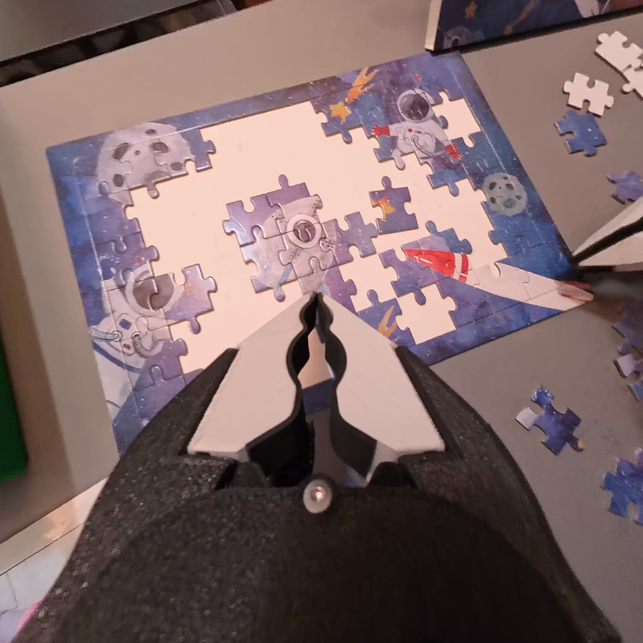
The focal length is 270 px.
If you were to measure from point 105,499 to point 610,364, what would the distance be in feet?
0.828

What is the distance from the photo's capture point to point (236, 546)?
1.77 inches

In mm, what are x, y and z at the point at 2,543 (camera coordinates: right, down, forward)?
(-160, 111, 135)

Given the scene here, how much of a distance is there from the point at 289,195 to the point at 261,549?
0.181 meters

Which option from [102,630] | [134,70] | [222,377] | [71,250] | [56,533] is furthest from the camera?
[134,70]

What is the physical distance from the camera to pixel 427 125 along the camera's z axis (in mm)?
194

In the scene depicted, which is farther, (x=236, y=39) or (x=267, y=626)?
(x=236, y=39)

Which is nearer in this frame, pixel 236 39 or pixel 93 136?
pixel 93 136

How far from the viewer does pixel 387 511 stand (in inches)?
1.94

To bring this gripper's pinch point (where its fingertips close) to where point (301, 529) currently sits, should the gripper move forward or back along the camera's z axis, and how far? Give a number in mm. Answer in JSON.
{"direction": "back", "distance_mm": 105}

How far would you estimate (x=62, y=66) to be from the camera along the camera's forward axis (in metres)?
0.193

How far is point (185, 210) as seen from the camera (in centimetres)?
17.4

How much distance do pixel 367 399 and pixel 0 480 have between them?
0.593 feet

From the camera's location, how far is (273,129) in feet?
0.616

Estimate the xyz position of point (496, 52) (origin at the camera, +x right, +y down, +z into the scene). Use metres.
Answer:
(0.135, -0.209, 0.209)

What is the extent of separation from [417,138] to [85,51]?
0.248m

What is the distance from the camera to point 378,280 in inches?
6.78

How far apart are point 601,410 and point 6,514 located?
1.096 feet

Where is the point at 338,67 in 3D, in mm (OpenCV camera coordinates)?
(13, -188, 199)

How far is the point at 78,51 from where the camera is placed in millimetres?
195

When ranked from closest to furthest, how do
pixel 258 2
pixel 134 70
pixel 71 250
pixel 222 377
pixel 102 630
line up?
1. pixel 102 630
2. pixel 222 377
3. pixel 71 250
4. pixel 134 70
5. pixel 258 2

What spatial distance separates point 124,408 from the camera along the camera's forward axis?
0.150 m

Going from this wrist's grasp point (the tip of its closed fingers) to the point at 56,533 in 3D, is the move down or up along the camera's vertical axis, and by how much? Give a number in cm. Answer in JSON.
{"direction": "down", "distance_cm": 12.2}

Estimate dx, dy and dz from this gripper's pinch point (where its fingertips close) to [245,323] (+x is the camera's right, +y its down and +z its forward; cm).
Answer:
(-4.6, 1.5, 1.0)

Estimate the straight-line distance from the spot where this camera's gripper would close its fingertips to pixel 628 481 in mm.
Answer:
207

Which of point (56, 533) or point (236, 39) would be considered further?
point (236, 39)

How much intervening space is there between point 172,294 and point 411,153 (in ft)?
0.611
